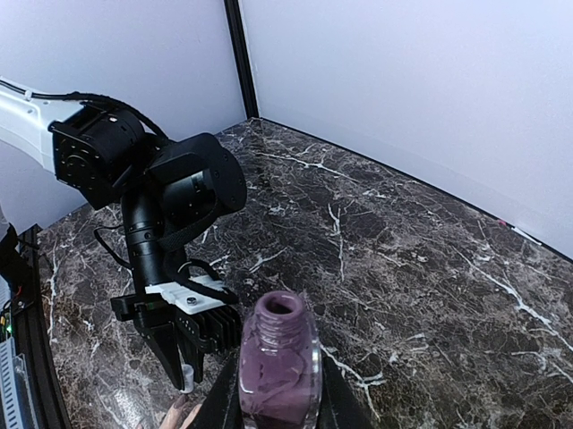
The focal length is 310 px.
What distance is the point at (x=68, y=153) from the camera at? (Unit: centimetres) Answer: Approximately 20.9 cm
